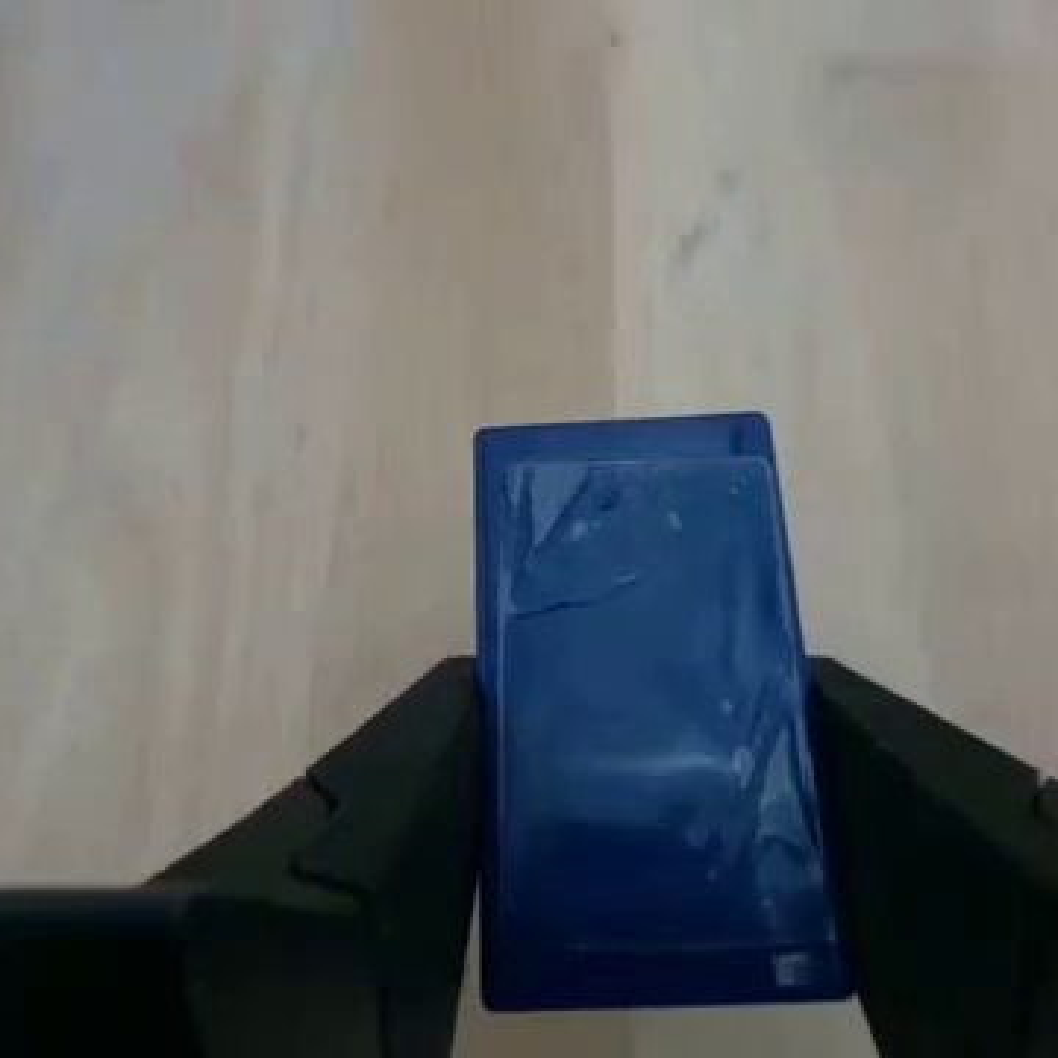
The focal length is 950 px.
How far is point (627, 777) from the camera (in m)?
0.087
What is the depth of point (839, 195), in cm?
19.1
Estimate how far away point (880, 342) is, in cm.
17.3
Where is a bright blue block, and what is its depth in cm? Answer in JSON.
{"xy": [653, 877], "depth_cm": 8.4}
